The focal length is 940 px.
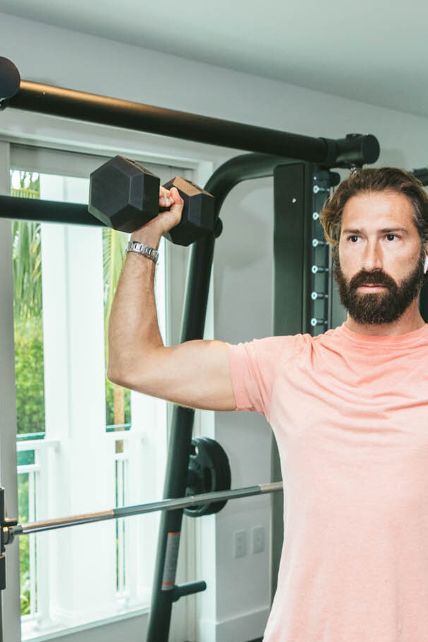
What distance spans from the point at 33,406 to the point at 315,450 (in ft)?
7.49

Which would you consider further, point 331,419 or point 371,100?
point 371,100

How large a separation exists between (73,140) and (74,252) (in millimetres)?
483

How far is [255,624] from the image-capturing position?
404 centimetres

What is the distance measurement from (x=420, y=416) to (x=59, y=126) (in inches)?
89.3

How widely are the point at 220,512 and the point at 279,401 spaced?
239 cm

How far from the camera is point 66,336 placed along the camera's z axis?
3713 millimetres

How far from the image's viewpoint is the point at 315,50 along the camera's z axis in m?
3.63

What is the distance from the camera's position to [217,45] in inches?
141

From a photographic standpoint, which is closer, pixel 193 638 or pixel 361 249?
pixel 361 249

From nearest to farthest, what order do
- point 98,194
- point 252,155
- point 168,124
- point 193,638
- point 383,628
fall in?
point 383,628 < point 98,194 < point 168,124 < point 252,155 < point 193,638

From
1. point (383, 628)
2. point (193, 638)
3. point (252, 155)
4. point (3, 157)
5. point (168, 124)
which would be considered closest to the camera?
point (383, 628)

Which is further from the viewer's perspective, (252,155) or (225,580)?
(225,580)

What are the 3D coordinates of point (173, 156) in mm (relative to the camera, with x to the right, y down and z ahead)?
(-153, -641, 3767)

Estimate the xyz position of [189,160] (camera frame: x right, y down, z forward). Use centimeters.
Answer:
(-9, -64, 383)

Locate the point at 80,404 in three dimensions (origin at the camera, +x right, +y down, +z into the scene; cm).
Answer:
(-52, 33, 377)

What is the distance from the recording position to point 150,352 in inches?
65.4

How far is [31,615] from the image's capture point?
142 inches

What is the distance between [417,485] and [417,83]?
3096 mm

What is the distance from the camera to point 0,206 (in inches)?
97.0

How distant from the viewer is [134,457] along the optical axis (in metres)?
3.95

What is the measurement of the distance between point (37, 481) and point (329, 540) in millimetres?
2398

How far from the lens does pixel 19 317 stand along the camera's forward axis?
11.6 feet
